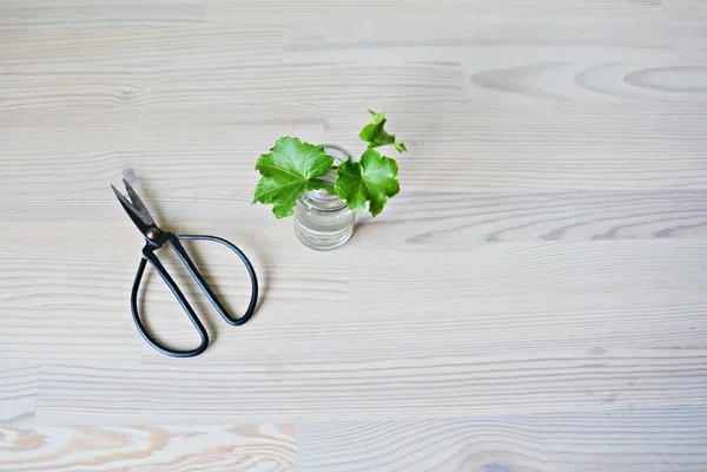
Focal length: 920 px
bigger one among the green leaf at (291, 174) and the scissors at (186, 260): The scissors.
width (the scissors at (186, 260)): 10.3 cm.
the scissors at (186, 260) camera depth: 81.5 cm.
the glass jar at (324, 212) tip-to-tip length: 9.4 cm.
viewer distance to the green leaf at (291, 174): 74.5 cm.
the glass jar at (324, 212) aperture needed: 5.4 cm.
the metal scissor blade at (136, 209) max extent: 5.0 cm.
